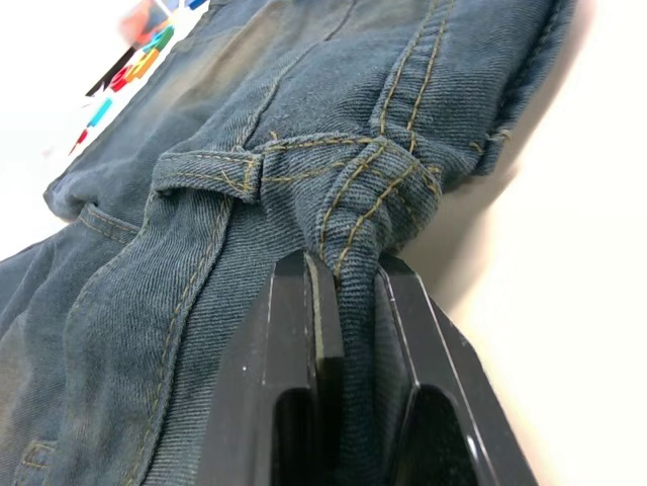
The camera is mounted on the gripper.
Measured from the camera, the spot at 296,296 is 7.0 centimeters away.
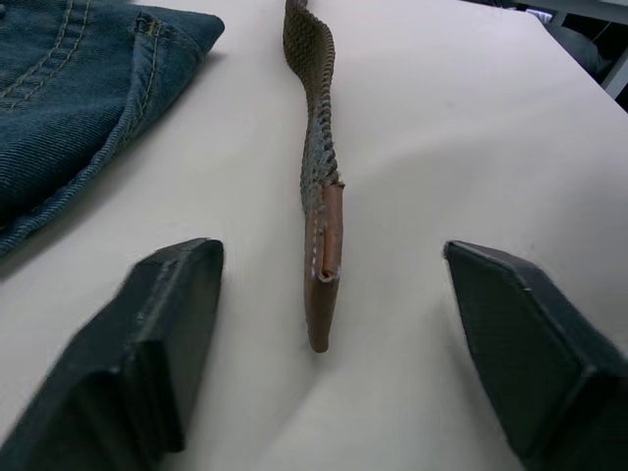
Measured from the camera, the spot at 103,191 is 11.7 centimeters away.
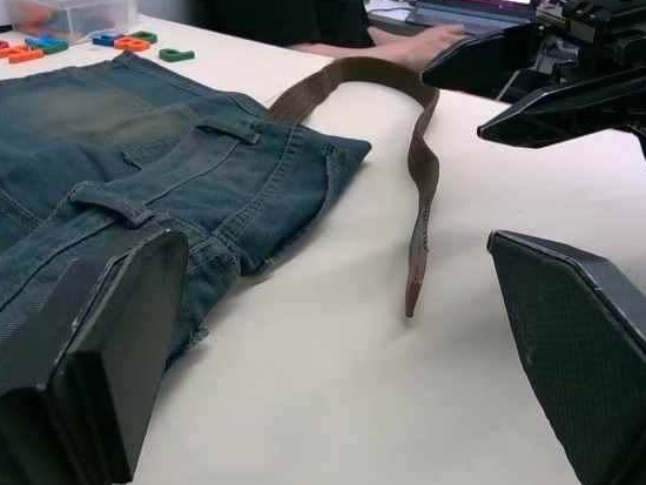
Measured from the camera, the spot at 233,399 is 19.5 centimeters away.
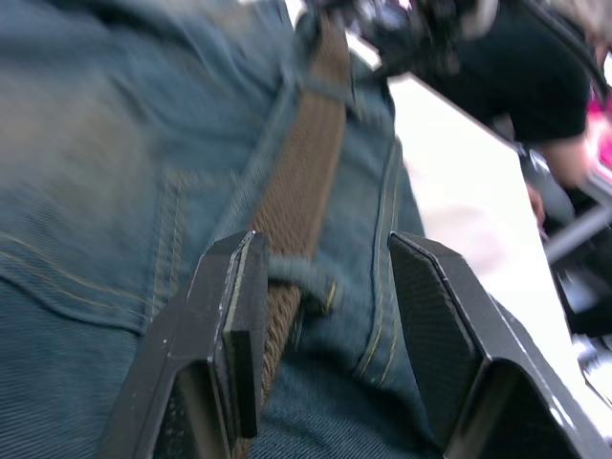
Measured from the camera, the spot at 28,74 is 16.8 centimeters away.
